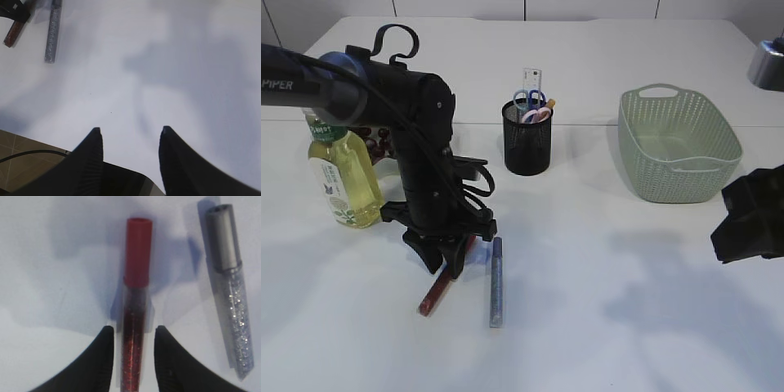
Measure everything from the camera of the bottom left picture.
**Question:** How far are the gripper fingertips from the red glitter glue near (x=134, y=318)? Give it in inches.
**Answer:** The gap is 0.6 in.

